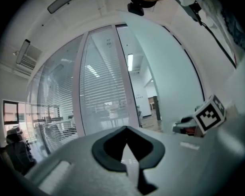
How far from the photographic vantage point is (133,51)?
2.358 metres

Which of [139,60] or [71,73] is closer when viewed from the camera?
[71,73]

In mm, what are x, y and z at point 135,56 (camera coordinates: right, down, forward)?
(639, -2101, 2613)

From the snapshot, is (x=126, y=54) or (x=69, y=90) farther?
(x=126, y=54)

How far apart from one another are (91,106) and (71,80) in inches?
12.86

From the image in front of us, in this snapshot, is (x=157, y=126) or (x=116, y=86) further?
(x=157, y=126)

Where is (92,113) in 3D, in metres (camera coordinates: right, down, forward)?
(-0.219, 0.116, 0.408)

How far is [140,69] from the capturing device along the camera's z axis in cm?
349.2

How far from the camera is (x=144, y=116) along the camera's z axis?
3.563 metres

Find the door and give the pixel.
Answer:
[165, 87]

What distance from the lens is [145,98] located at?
3.690 m

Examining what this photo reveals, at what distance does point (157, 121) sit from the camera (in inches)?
92.99

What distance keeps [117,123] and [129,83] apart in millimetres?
292

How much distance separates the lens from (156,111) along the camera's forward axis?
259.0 centimetres

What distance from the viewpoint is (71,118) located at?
15.65 inches

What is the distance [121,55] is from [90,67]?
288mm

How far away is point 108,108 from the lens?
1.343 ft

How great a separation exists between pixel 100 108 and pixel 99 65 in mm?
358
